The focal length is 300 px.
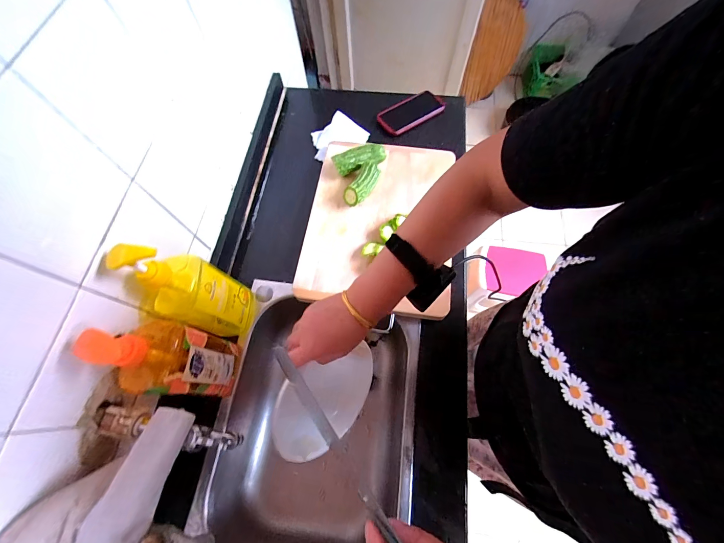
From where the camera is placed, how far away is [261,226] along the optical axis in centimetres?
70.7

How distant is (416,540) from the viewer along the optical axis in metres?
0.257

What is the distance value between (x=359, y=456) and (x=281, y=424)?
0.824 ft

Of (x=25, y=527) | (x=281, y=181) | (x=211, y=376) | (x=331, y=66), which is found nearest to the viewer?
(x=25, y=527)

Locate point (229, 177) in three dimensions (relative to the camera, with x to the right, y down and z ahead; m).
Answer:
(-0.291, -0.206, 0.669)

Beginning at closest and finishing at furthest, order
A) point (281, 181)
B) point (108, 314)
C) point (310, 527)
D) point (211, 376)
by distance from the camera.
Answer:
1. point (108, 314)
2. point (211, 376)
3. point (310, 527)
4. point (281, 181)

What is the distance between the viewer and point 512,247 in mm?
1225

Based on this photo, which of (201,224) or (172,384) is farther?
(201,224)

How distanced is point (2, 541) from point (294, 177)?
0.706m

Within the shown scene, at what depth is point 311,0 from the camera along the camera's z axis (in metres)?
1.821

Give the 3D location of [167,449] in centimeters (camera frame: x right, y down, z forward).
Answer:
(-21.8, 20.1, 34.3)

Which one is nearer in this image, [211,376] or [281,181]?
[211,376]

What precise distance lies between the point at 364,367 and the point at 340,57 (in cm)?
225.1

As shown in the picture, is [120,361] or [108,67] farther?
[108,67]

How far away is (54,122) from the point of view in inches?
19.07

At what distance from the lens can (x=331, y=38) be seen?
1.961 meters

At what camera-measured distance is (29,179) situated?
475 mm

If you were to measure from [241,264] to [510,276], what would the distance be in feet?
3.418

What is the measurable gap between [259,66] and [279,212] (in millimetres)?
748

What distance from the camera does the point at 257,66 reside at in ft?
3.672

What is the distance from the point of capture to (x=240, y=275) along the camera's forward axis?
2.231 ft

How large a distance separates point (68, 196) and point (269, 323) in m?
0.425

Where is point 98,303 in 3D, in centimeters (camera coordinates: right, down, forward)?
(-33.2, 4.1, 38.4)
